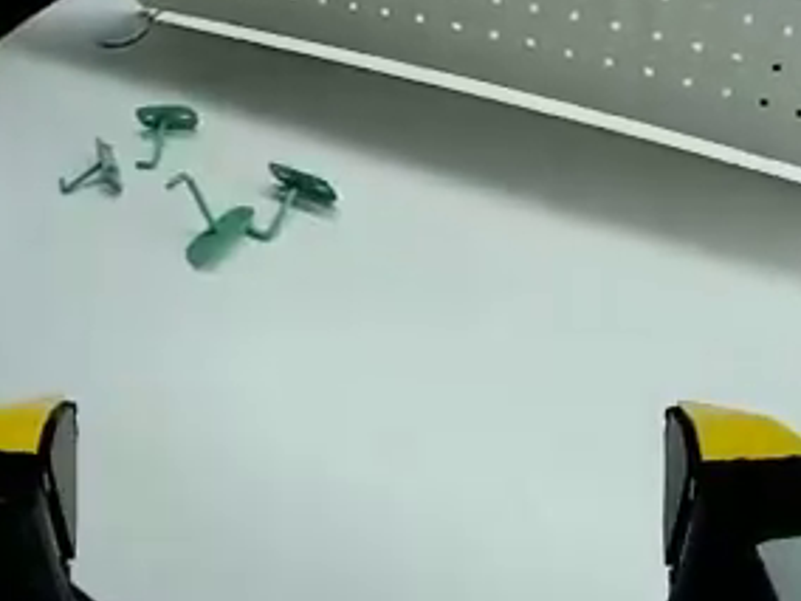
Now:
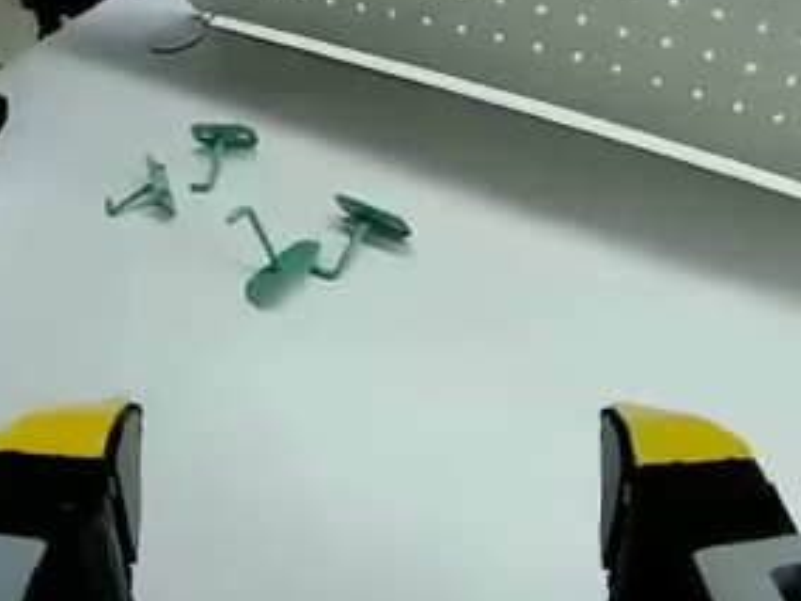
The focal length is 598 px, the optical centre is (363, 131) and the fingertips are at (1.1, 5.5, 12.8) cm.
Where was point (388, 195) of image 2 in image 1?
[321, 166]
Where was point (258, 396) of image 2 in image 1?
[198, 353]
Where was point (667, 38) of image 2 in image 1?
[615, 21]
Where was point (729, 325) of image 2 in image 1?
[663, 281]
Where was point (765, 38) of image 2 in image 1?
[709, 17]
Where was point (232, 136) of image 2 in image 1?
[175, 118]
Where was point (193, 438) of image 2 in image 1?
[143, 401]
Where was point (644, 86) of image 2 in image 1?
[594, 66]
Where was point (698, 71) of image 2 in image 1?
[644, 50]
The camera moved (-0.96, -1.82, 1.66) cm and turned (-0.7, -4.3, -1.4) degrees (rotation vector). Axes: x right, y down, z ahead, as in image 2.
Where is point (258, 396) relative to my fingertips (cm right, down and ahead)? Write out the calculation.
Match in image 1: (198, 353)
Lens distortion: too large to triangulate
Estimated depth ~ 24.7 cm
Right of the camera ~ -4.7 cm
Down from the camera ~ 11.9 cm
From the fingertips = (right, down, depth) - fingertips = (-4.7, 11.9, 24.7) - (1.1, 5.5, 12.8) = (-5.8, 6.4, 11.9) cm
Between the fingers? no
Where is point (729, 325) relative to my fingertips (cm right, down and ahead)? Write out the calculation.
Match in image 1: (663, 281)
Lens distortion: too large to triangulate
Estimated depth ~ 24.2 cm
Right of the camera ~ 17.9 cm
Down from the camera ~ 9.5 cm
From the fingertips = (right, down, depth) - fingertips = (17.9, 9.5, 24.2) - (1.1, 5.5, 12.8) = (16.8, 4.0, 11.4) cm
Between the fingers? no
